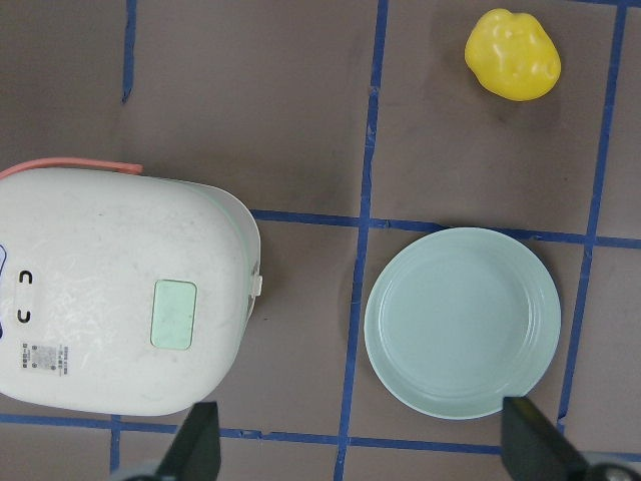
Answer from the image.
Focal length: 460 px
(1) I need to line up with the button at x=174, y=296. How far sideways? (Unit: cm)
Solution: 10.7 cm left
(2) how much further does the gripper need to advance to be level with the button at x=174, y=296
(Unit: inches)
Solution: roughly 5.4 in
